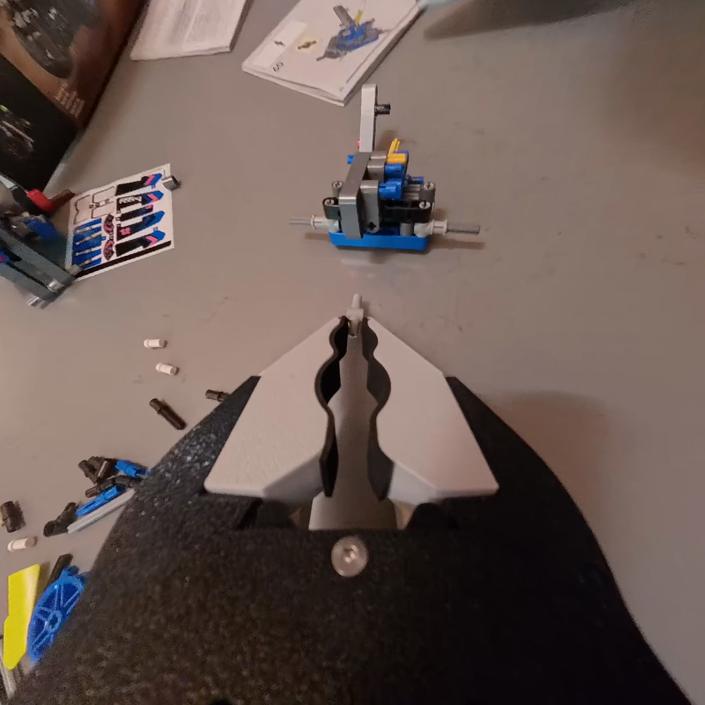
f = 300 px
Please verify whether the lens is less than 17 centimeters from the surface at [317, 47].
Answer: no
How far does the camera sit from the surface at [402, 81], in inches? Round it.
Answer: 8 inches
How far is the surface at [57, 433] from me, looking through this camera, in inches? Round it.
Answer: 7 inches
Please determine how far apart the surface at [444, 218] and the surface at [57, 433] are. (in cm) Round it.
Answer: 26 centimeters
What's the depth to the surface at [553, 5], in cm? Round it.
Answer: 20 centimeters
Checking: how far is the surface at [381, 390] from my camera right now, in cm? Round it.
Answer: 10 centimeters
